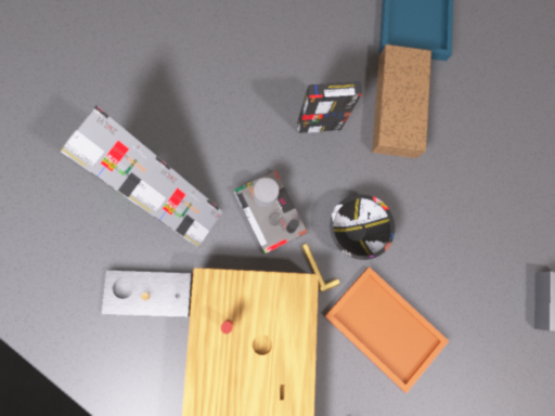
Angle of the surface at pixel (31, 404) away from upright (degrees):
0
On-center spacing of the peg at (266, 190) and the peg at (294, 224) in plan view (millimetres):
54
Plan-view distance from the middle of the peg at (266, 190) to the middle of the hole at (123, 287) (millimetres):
210
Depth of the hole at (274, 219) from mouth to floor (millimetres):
5
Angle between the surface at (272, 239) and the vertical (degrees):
89
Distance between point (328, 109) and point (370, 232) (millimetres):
169
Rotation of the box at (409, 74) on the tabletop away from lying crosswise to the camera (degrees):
84
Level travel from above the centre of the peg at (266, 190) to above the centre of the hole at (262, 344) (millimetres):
182
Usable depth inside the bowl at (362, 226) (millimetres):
35
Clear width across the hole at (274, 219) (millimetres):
16
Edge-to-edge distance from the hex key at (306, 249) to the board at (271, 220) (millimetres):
12
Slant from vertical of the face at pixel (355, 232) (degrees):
89
